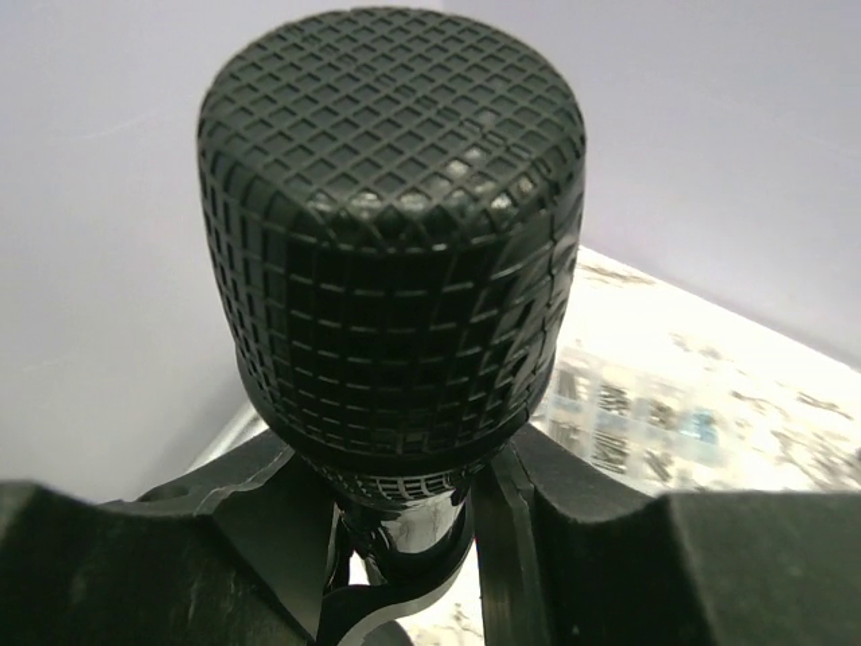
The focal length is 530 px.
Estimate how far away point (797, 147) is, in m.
0.535
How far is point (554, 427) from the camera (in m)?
0.551
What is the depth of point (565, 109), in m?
0.062
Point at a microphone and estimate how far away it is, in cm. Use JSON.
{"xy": [390, 154], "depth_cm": 5.6}
